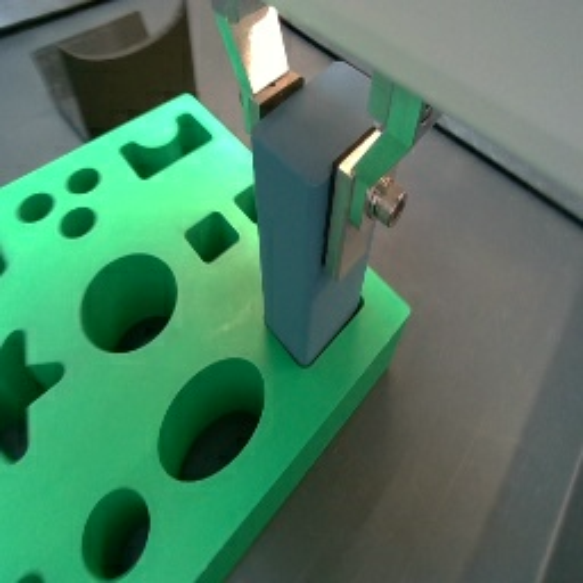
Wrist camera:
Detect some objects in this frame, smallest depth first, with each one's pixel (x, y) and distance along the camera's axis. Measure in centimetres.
green shape sorter board: [153, 424]; 16.6 cm
dark block with curved notch: [103, 78]; 30.7 cm

